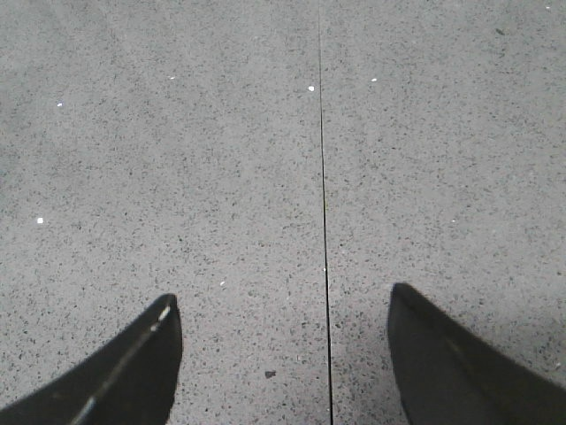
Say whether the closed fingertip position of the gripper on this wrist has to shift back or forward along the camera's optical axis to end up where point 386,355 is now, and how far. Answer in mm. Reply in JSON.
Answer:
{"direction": "forward", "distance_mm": 169}

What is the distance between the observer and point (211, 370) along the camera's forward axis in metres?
0.301

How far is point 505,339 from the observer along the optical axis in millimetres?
278

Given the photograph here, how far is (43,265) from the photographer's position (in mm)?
369

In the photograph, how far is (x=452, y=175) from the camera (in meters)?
0.342

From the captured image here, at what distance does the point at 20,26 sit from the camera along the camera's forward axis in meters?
0.552

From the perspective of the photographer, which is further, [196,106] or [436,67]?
[196,106]

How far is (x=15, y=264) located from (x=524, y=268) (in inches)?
15.68

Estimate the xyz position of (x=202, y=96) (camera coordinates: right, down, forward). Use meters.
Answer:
(-0.077, -0.106, 0.434)

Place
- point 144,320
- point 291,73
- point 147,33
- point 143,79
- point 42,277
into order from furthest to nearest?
point 147,33 > point 143,79 > point 291,73 > point 42,277 > point 144,320

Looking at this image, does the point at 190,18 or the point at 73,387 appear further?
the point at 190,18

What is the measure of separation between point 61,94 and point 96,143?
9.4 centimetres

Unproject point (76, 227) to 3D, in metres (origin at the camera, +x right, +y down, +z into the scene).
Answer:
(-0.178, 0.022, 0.382)

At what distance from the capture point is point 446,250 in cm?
31.3

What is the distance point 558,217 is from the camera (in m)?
0.311

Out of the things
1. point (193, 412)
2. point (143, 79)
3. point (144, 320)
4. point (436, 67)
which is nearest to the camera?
point (144, 320)

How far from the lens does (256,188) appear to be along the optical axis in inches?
14.53

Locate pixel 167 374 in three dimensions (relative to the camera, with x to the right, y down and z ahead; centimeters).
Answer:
(-2.6, 3.9, 9.9)

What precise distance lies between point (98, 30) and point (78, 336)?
0.362 m

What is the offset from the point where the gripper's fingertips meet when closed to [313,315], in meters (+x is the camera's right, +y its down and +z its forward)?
(0.020, 0.048, 0.190)

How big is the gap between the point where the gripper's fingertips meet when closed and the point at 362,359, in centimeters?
19.2

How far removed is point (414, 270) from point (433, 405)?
0.763ft

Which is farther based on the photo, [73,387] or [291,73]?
[291,73]

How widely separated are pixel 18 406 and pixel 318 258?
269 mm

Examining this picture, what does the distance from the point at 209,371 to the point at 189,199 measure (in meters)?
0.143

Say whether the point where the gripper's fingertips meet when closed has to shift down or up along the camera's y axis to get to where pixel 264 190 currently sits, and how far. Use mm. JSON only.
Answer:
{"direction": "up", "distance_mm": 42}

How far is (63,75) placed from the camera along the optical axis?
0.489m
